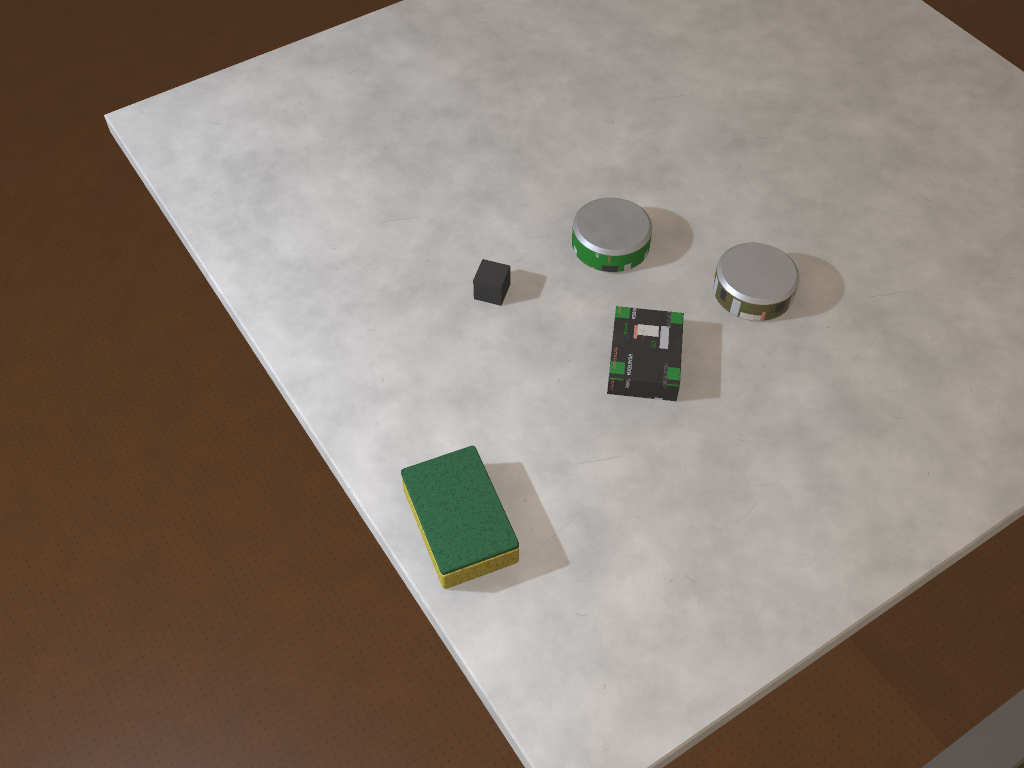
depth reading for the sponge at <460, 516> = 38.3 inches
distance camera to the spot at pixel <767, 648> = 36.9 inches
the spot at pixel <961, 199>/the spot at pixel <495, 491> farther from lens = the spot at pixel <961, 199>
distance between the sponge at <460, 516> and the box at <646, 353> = 10.1 inches
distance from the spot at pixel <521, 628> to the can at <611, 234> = 17.3 inches
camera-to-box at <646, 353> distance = 42.7 inches
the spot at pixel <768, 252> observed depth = 45.5 inches
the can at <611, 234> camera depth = 46.0 inches
